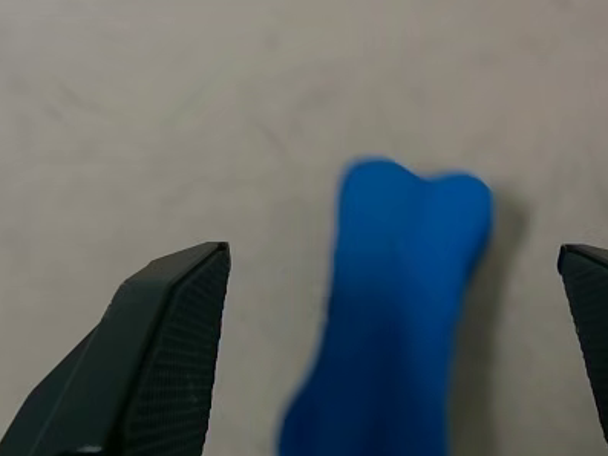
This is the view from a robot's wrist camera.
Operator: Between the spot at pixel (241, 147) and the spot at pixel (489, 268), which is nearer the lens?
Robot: spot at pixel (489, 268)
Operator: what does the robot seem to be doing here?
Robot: probably reaching to pick up a blue object
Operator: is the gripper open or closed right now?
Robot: it's open
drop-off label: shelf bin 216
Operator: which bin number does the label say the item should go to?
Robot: the label says it should go to bin 216.
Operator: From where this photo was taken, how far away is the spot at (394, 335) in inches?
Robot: 5.1
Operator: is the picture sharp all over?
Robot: no, the middle of the scene is quite blurry, while the gripper fingers look sharper.
